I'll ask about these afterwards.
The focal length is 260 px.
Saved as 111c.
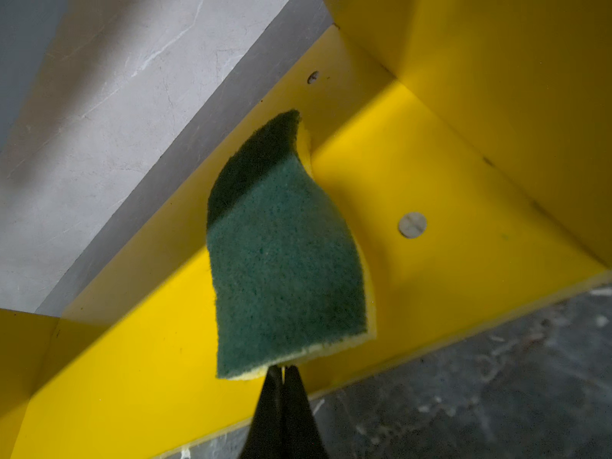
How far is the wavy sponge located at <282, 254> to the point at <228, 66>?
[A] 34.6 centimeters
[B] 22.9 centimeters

A

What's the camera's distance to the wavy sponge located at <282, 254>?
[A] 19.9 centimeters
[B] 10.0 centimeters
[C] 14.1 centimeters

B

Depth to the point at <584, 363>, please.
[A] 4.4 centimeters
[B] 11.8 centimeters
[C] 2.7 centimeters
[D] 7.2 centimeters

D

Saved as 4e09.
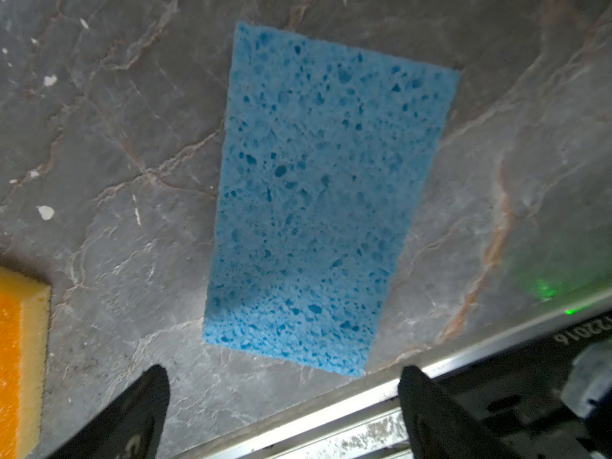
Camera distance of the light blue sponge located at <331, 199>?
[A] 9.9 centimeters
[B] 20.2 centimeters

A

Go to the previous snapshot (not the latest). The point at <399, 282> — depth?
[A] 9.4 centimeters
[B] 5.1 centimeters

A

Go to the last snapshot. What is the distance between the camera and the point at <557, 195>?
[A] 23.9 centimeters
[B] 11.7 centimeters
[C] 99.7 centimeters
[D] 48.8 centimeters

B

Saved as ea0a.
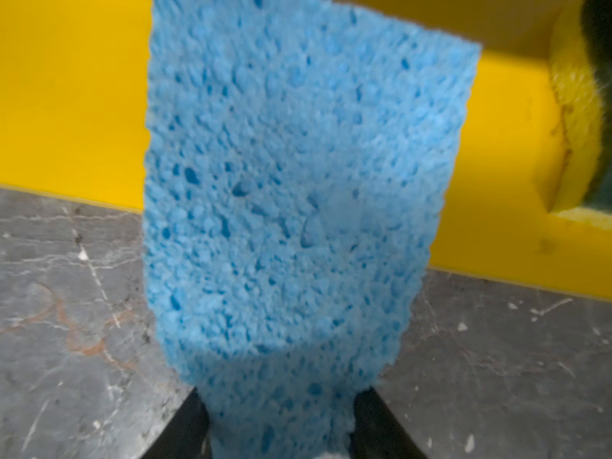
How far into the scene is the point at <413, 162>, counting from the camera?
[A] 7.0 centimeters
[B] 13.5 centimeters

A

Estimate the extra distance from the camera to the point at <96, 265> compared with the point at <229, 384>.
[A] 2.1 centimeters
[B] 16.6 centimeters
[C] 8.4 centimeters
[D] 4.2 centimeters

D

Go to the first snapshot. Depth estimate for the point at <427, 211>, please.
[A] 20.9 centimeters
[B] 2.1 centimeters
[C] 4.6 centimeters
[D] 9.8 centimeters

D

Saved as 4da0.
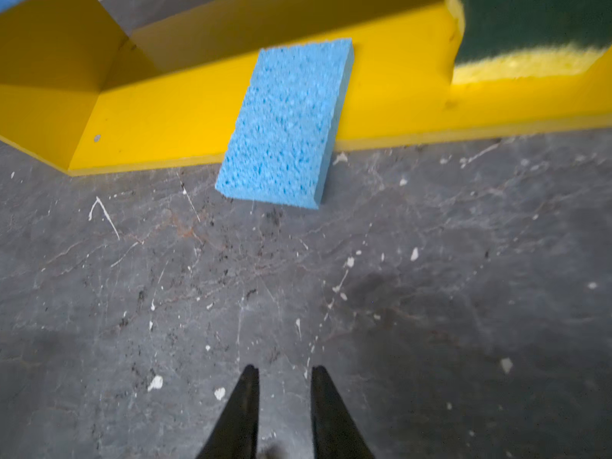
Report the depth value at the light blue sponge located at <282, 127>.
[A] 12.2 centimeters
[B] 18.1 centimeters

B

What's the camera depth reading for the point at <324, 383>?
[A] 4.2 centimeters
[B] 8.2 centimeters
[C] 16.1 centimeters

B

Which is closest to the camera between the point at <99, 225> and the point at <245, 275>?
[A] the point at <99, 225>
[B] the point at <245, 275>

B

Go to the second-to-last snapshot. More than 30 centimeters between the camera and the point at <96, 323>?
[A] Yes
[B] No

B

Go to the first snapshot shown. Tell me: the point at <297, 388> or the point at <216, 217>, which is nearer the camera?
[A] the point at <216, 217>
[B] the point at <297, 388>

B

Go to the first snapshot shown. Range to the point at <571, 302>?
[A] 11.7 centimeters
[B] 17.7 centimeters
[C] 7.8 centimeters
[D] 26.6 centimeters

C

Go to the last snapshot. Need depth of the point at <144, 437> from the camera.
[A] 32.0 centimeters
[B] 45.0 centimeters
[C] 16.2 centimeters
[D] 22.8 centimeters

C

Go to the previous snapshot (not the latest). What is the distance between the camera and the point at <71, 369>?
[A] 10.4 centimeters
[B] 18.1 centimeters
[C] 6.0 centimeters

A

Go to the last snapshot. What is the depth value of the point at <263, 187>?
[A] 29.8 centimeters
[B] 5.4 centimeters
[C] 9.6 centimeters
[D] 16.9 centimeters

D

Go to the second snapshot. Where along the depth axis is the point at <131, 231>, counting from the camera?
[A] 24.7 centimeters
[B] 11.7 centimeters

B

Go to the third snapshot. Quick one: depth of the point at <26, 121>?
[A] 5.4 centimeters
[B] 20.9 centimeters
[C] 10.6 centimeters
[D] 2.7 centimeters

C

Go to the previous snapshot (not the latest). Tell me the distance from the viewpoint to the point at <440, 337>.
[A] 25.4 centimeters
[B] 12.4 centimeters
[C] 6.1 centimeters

B

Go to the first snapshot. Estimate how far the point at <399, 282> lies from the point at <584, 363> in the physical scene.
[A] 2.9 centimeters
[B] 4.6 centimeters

B

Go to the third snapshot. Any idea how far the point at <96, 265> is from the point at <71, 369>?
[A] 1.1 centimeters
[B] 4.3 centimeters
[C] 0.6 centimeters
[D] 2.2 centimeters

B

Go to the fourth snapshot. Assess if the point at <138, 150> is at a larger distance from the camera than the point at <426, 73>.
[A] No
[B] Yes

B

